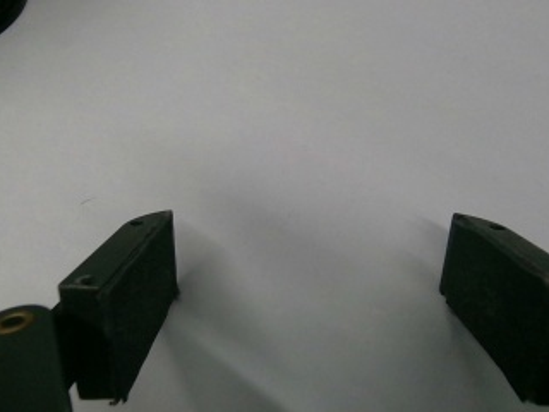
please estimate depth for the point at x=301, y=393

It's roughly 91 millimetres from the lens.

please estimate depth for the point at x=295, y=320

It's roughly 99 millimetres from the lens.

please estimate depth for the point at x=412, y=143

It's roughly 128 millimetres from the lens.

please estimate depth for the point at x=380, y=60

It's roughly 148 millimetres from the lens.

